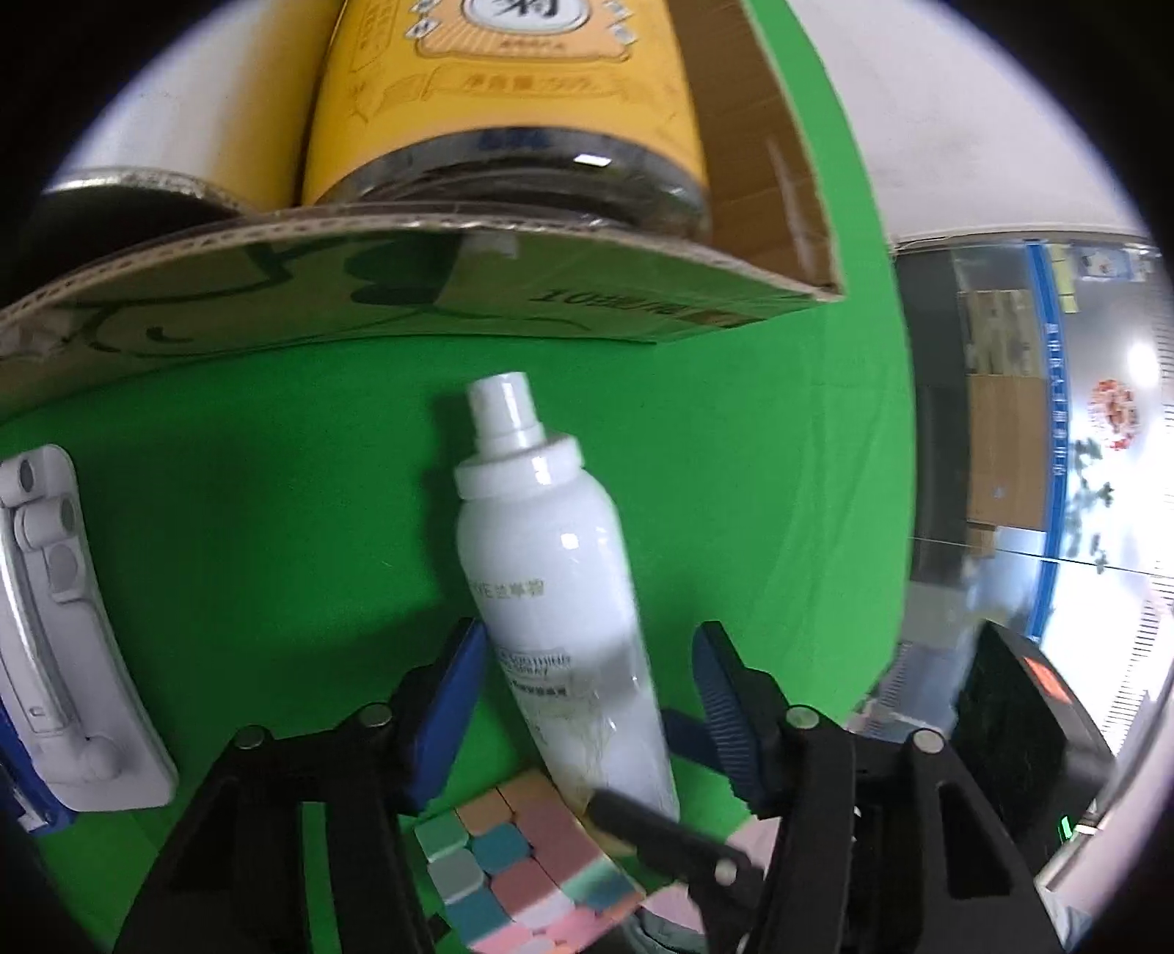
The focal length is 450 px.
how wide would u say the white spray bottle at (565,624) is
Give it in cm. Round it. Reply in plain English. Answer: The true width of the white spray bottle at (565,624) is 4 cm.
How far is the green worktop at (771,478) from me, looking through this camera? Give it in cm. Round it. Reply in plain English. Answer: The camera is separated from the green worktop at (771,478) by 23 cm.
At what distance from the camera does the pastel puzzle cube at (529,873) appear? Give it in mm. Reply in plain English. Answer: The estimated depth of the pastel puzzle cube at (529,873) from the camera is 112 mm.
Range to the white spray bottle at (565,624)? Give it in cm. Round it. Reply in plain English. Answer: In this image, the depth of the white spray bottle at (565,624) is roughly 11 cm.
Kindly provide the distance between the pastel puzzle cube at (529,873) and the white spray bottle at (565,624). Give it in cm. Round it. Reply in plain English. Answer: The pastel puzzle cube at (529,873) and the white spray bottle at (565,624) sit about 9 cm from each other.
